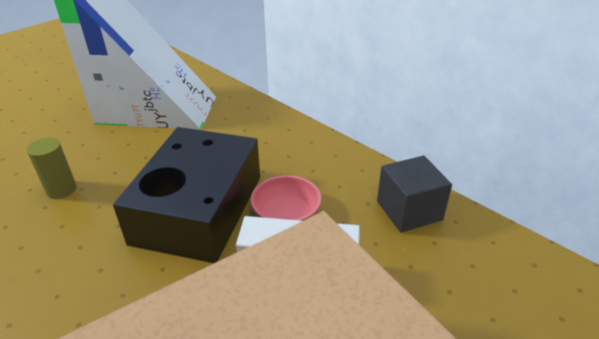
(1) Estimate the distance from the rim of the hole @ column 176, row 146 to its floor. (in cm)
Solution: Approx. 0.4 centimetres
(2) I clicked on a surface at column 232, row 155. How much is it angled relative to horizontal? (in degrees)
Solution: Approx. 0°
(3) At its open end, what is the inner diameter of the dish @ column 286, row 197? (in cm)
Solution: Approx. 4.9 centimetres
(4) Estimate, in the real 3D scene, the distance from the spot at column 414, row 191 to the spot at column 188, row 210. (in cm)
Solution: Approx. 15.7 centimetres
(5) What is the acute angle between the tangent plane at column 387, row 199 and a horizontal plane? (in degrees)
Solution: Approx. 90°
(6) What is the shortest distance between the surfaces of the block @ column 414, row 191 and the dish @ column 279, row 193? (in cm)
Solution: Approx. 4.7 centimetres
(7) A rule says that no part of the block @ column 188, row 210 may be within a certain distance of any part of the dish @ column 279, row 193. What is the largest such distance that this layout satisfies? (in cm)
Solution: Approx. 0.7 centimetres
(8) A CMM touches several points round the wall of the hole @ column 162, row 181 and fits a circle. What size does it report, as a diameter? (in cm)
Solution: Approx. 3.3 centimetres
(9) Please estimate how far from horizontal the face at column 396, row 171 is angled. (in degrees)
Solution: Approx. 0°
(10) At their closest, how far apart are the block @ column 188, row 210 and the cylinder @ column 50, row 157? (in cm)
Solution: Approx. 7.4 centimetres
